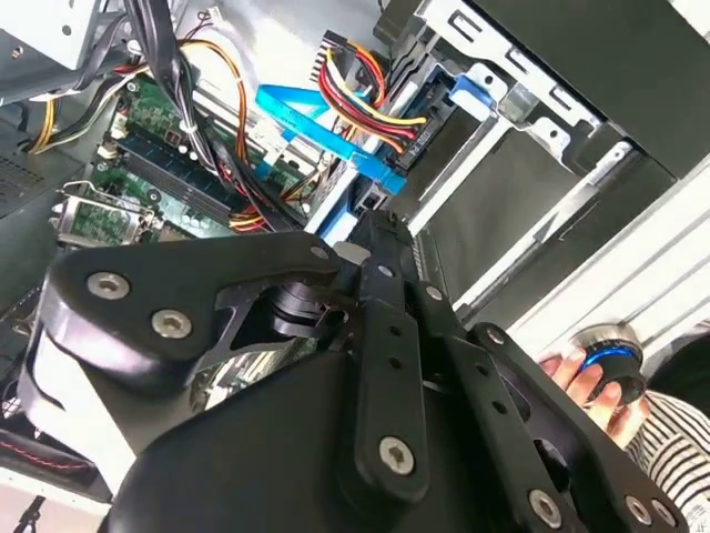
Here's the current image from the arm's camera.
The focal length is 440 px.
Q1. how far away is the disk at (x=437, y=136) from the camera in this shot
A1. Depth: 18.7cm.

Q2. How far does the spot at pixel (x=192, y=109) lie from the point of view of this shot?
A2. The spot at pixel (x=192, y=109) sits about 25.5cm away.

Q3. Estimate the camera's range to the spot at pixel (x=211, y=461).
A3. That's 5.7cm.

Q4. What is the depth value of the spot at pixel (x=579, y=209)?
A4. I'd say 18.3cm.

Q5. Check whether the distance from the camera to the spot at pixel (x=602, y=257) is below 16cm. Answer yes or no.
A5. No

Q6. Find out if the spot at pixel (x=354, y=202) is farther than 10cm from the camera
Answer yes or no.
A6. Yes

